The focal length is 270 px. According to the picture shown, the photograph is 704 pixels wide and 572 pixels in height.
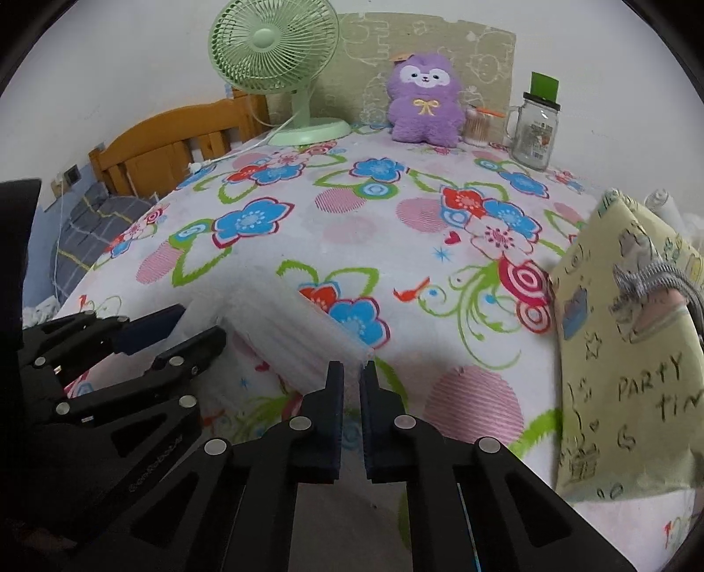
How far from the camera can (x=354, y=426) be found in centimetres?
12.4

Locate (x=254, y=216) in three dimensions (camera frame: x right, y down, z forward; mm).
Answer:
(-98, -87, 257)

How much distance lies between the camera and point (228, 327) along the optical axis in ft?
0.542

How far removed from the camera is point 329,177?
12.23 inches

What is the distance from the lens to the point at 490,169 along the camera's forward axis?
1.107 feet

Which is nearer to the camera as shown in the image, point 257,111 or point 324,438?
point 324,438

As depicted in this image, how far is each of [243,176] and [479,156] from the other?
37.9 cm

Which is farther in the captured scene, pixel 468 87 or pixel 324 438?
pixel 468 87

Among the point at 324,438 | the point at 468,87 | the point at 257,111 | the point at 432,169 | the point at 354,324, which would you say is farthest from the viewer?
the point at 257,111

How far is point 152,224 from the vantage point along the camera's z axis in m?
0.275

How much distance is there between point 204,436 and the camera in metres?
0.119

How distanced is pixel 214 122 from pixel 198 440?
0.744 metres

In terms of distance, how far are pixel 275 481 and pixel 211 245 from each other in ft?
0.757

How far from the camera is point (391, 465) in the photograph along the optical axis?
63 millimetres

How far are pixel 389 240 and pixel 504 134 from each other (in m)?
0.489

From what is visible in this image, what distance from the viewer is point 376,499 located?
0.099 meters

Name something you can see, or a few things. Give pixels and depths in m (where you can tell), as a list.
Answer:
- cotton swab pot (477, 127): 0.396 m
- yellow printed fabric bag (624, 352)

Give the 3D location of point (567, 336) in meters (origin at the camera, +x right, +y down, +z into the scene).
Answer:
(0.135, 0.021, 0.127)
